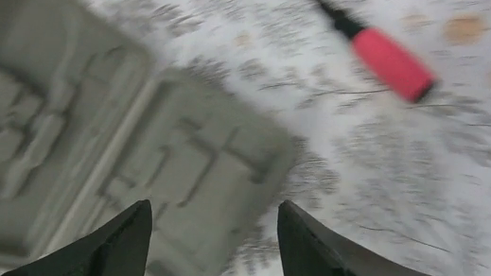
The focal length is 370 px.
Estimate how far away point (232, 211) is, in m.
0.27
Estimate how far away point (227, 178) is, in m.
0.27
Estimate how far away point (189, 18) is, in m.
0.30
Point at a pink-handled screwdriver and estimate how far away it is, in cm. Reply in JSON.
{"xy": [392, 62], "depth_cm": 22.0}
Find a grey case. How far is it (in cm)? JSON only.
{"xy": [44, 129], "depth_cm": 27.8}
